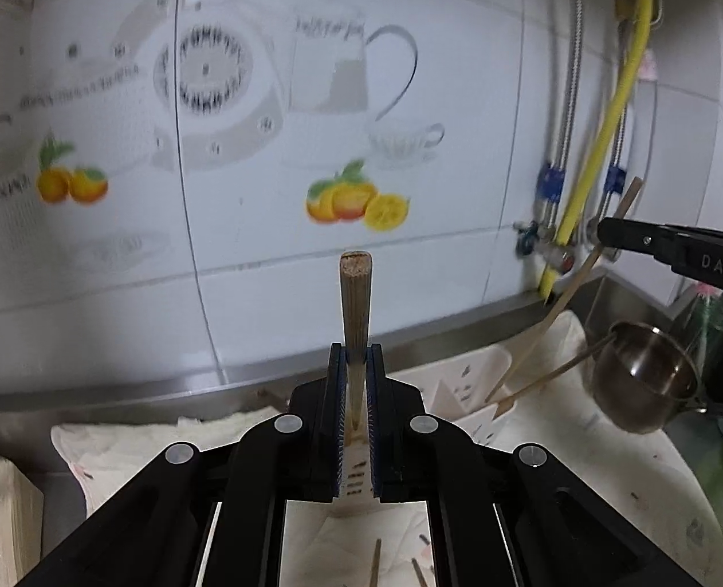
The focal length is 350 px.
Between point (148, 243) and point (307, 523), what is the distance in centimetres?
30.3

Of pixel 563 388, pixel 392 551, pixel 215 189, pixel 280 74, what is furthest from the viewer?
pixel 563 388

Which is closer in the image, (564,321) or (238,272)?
(238,272)

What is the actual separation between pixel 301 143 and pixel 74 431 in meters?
0.347

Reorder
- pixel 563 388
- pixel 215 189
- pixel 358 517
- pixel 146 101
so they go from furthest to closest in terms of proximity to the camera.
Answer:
pixel 563 388 → pixel 358 517 → pixel 215 189 → pixel 146 101

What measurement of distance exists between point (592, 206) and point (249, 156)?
458mm

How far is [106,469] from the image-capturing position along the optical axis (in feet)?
0.896

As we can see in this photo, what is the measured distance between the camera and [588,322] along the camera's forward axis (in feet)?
1.924

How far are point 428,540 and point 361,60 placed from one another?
44.1 centimetres

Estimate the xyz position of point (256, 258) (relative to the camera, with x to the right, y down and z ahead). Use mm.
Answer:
(-90, -29, 292)

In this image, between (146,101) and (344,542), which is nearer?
(146,101)

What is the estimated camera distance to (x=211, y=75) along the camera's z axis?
19.9cm

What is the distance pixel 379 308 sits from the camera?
0.380 m

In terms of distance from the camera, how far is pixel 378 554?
275 millimetres

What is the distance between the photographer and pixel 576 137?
1.212 feet

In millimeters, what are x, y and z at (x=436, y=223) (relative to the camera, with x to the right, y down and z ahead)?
(77, -71, 351)

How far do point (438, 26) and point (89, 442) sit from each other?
0.515m

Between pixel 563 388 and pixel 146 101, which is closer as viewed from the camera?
pixel 146 101

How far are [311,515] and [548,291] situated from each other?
0.435 metres

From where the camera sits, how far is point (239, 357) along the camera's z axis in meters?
0.337

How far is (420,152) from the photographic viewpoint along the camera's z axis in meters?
0.301

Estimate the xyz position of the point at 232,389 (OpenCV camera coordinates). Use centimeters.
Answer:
(-12.4, 9.4, 31.8)

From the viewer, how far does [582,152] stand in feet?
1.267
